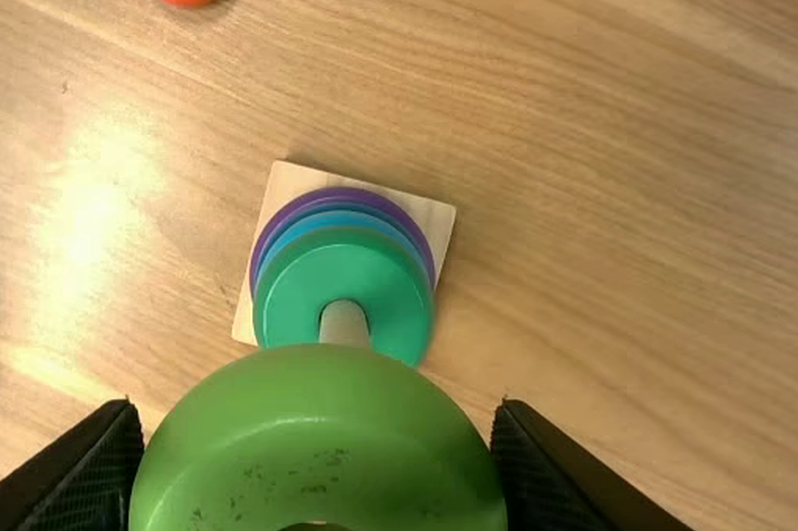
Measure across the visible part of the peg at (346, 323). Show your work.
Real span ≈ 1.3 cm
Endpoints: (320, 323), (366, 323)
Span in pixels = 366 - 320 = 46 px
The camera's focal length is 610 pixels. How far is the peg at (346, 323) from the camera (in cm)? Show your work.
Depth = focal length × real span / span in pixels = 610 × 1.3 / 46 = 17.2 cm
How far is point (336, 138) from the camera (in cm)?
28.4
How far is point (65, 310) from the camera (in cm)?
29.8
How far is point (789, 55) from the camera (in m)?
0.272
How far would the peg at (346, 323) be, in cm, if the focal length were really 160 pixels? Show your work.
Depth = focal length × real span / span in pixels = 160 × 1.3 / 46 = 4.5 cm
